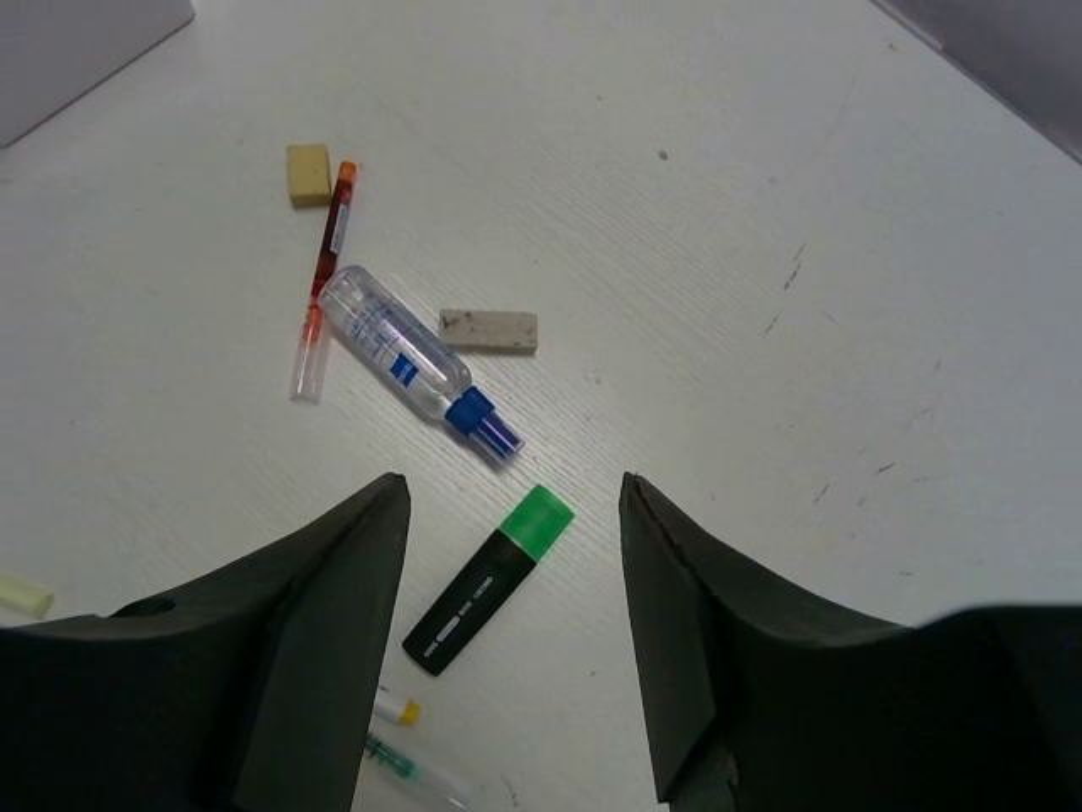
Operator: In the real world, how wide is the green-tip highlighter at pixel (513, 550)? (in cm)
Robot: 2.6 cm.
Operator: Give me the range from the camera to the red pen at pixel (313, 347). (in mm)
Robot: 354 mm.
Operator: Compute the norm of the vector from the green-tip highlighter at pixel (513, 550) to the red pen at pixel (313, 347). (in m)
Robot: 0.151 m.
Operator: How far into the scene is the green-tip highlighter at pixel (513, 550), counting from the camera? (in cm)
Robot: 33.0 cm.
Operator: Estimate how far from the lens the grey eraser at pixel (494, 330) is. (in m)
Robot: 0.363 m.
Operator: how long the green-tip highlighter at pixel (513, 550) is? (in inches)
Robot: 4.1 in.
